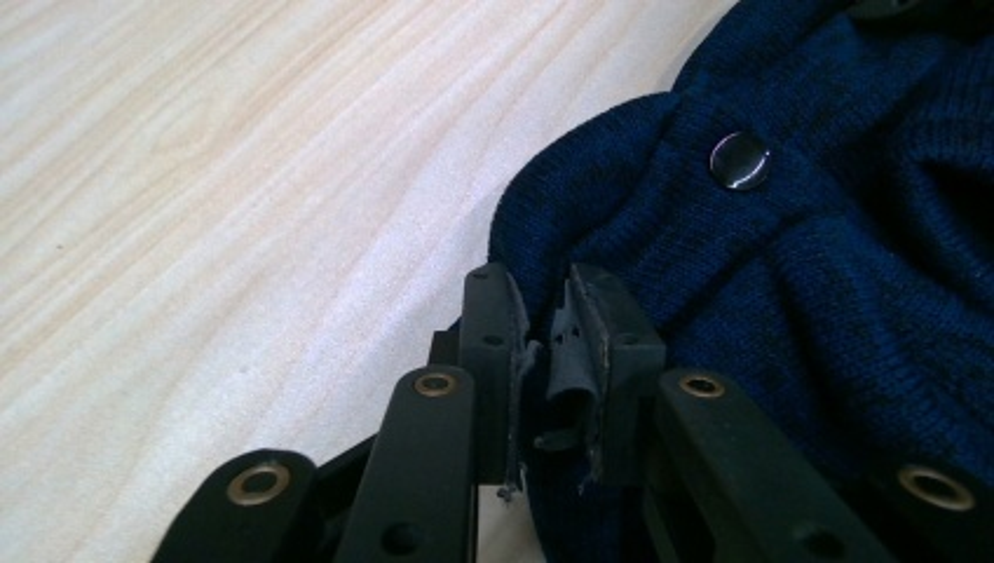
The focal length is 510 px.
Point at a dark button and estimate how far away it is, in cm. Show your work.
Position in the image: (737, 160)
Endpoints: (720, 141), (760, 181)
Span in pixels = √((760 − 720)² + (181 − 141)²) = 57 px
Actual span ≈ 1.0 cm
Distance = focal length × actual span ÷ span in pixels = 510 × 1.0 ÷ 57 = 8.9 cm
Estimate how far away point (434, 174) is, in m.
0.14
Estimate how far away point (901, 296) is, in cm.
9.0
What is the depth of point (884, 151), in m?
0.09
